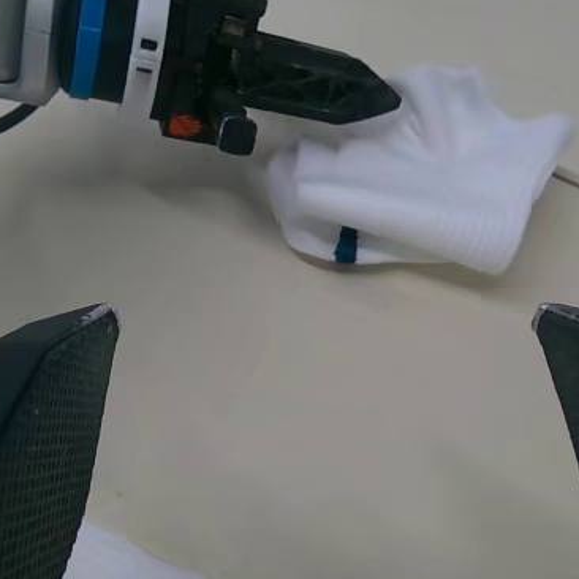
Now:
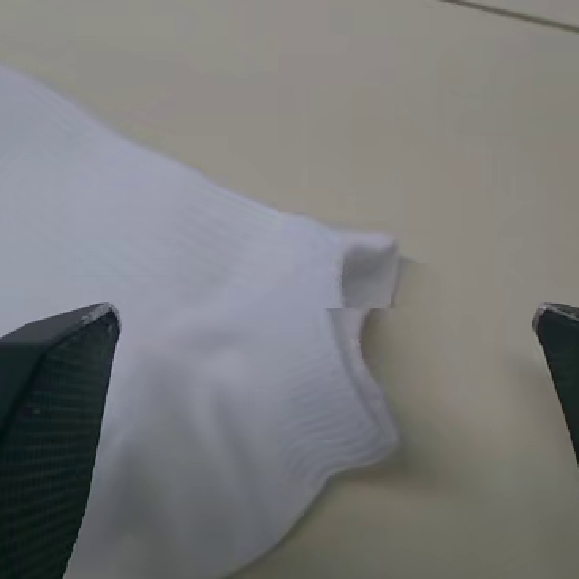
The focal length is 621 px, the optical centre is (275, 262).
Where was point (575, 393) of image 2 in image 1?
on the gripper
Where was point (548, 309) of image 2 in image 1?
on the gripper
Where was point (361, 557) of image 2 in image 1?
out of view
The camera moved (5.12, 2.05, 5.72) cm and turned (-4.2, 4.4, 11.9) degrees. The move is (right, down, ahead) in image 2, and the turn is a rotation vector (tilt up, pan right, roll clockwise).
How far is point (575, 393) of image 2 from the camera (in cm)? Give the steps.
In image 1: it moves with the camera, so can't triangulate
Depth ≈ 9.1 cm
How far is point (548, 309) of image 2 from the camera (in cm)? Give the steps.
In image 1: it moves with the camera, so can't triangulate
Depth ≈ 10.0 cm
